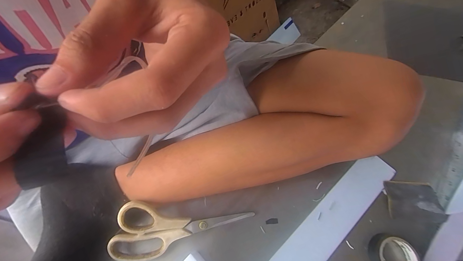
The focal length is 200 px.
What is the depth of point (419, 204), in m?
0.282
